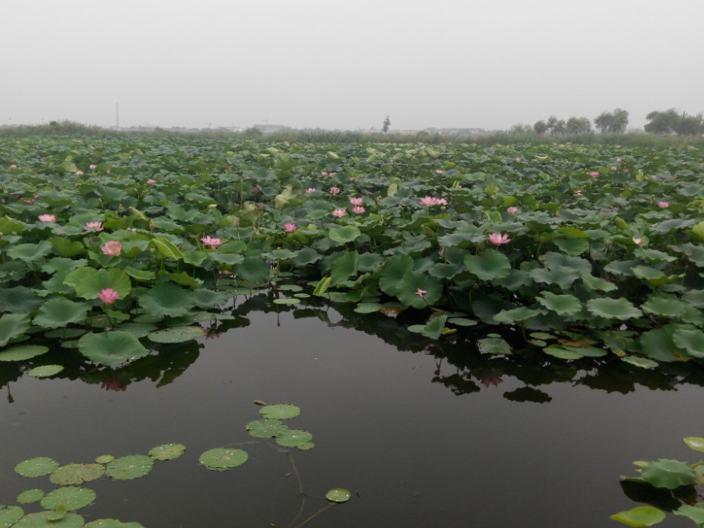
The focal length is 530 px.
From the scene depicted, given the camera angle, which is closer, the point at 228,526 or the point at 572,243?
the point at 228,526

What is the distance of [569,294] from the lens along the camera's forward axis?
9.63 feet

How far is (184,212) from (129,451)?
270cm

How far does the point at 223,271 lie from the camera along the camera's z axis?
378 centimetres

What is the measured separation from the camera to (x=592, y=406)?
214cm

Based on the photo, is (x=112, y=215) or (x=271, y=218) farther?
(x=271, y=218)

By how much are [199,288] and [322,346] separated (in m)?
0.90

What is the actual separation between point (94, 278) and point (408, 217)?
8.08 feet

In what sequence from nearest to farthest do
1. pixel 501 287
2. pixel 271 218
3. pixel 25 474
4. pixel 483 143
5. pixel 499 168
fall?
pixel 25 474 → pixel 501 287 → pixel 271 218 → pixel 499 168 → pixel 483 143

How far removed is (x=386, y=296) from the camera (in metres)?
3.39

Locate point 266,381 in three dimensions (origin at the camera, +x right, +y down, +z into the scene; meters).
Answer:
(-0.37, 0.50, 2.27)

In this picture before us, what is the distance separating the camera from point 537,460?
1763 mm

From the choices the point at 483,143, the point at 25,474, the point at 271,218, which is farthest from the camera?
the point at 483,143

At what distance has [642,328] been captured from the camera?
2895 mm

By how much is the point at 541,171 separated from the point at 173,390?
792 cm

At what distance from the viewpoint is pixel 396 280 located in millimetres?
3217

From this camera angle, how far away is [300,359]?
8.27 feet

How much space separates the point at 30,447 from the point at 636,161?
35.6 feet

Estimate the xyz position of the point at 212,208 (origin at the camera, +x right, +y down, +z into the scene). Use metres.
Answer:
(-1.25, -0.49, 4.73)

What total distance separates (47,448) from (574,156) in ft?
36.0

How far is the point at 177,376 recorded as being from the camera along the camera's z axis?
2.29 meters

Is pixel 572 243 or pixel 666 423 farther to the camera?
pixel 572 243

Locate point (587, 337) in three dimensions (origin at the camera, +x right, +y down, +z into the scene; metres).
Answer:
(1.20, 0.37, 2.74)
